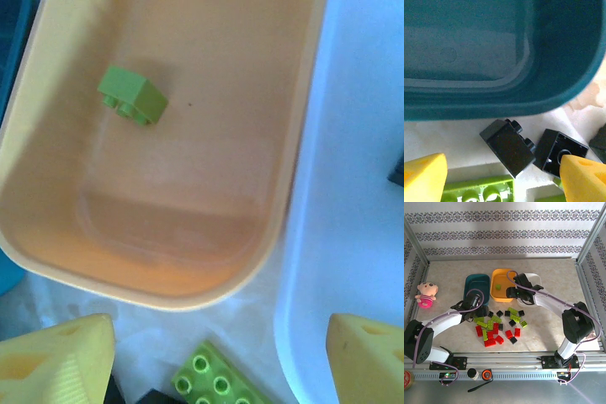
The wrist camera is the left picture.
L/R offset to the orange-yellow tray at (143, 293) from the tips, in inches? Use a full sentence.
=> Centering the tool tip on the orange-yellow tray at (143, 293) calls for a sideways translation of 1.4 in to the left.
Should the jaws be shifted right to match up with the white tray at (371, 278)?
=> yes
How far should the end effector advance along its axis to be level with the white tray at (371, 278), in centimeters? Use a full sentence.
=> Only counting the approach direction, the white tray at (371, 278) is forward of the fingertip plane by 7.8 cm.
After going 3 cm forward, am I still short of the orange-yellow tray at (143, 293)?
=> yes
